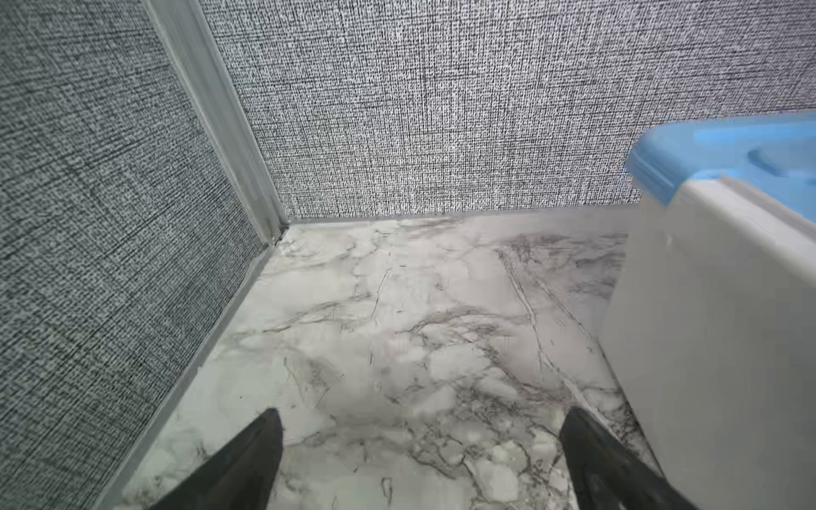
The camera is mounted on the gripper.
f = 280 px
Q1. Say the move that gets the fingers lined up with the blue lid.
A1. To point right at the blue lid, I need to shift 19.2 cm to the right and 6.9 cm up.

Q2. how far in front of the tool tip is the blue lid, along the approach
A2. The gripper's remaining advance to be level with the blue lid is 10.8 cm.

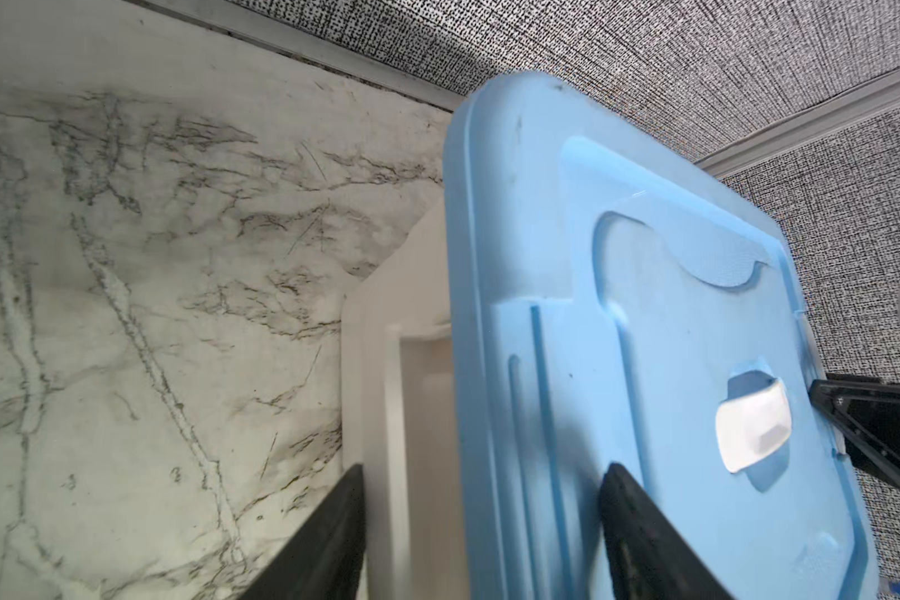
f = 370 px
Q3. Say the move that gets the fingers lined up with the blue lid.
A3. To point right at the blue lid, I need to shift 4.8 cm to the right and 2.7 cm up.

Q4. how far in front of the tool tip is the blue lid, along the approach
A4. The gripper's remaining advance to be level with the blue lid is 4.6 cm.

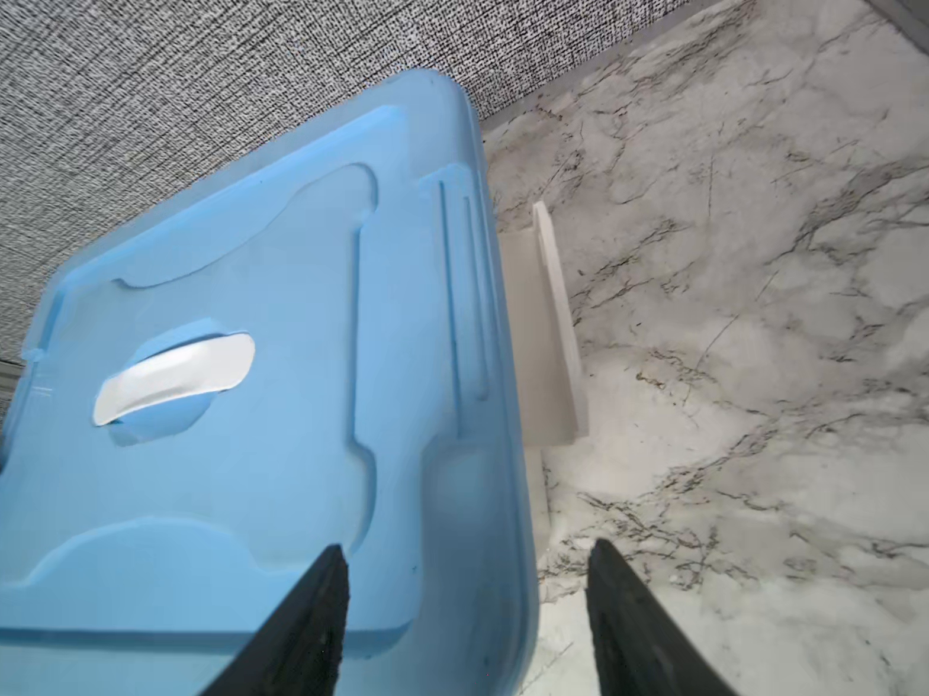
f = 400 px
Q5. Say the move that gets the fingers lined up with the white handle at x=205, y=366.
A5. To point right at the white handle at x=205, y=366, I need to shift 10.9 cm to the left and 0.0 cm up.

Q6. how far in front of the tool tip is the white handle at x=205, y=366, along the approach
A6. The gripper's remaining advance to be level with the white handle at x=205, y=366 is 9.0 cm.

